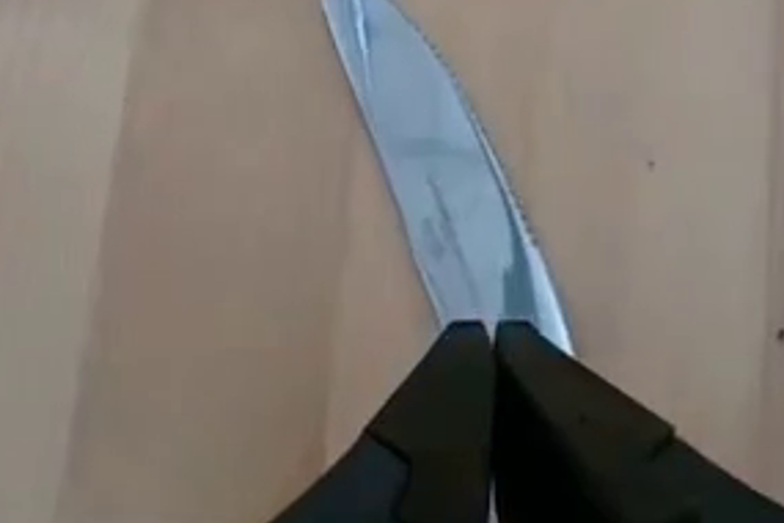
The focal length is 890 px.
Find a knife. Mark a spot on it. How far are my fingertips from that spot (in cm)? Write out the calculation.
Where the fingertips would meet: at (491, 345), depth: about 10.9 cm
Knife: at (444, 207), depth: about 14.7 cm
Forward = object depth - fingertip depth = 14.7 - 10.9 = 3.8 cm
Right of the fingertips: about -0.4 cm
Down from the fingertips: about -1.6 cm
Distance = sqrt(forward^2 + right^2 + down^2) = sqrt(3.8^2 + (-0.4)^2 + (-1.6)^2) = 4.1 cm
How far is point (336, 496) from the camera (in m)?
0.06
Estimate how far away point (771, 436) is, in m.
0.13
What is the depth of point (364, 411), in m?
0.14
